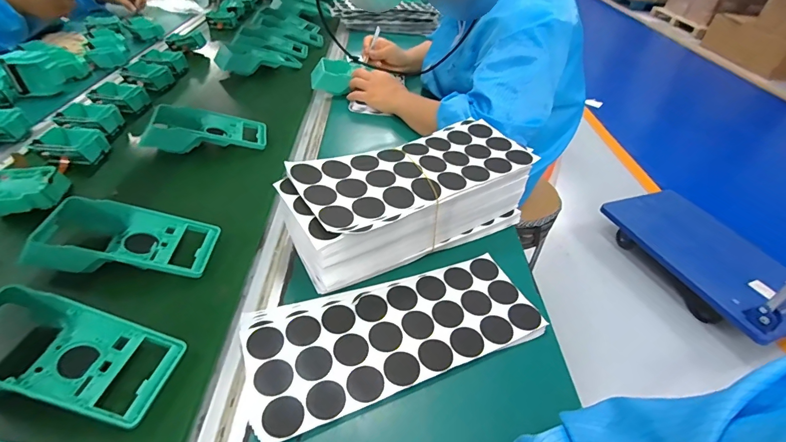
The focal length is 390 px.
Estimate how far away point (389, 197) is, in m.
0.444
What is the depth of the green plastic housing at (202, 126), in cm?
64.8
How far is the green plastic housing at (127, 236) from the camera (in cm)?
45.2
